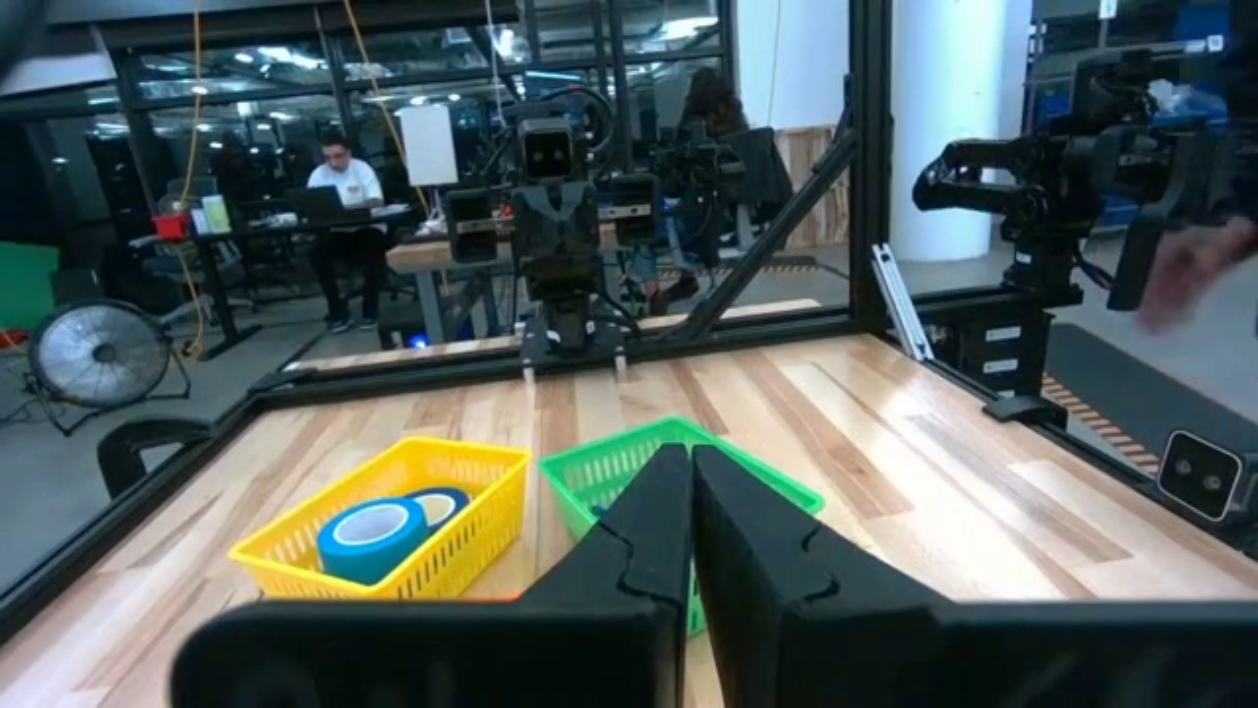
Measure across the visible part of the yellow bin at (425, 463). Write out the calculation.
True size ~ 14.7 cm
Edge pixels: (276, 519), (521, 519)
Size in the image = 521 - 276 = 245 px
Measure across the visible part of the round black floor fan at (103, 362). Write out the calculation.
True size ~ 55.1 cm
Edge pixels: (84, 301), (118, 408)
Size in the image = sqrt((118 - 84)**2 + (408 - 301)**2) = 112 px
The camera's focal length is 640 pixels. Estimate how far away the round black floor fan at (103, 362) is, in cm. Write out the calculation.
Distance = focal length * true size / size in the image = 640 * 55.1 / 112 = 314.9 cm
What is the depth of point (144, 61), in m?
3.812
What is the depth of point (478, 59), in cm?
384.6
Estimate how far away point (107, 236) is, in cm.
397.0
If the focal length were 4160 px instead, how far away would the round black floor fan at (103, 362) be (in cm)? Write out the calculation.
Distance = focal length * true size / size in the image = 4160 * 55.1 / 112 = 2046.6 cm
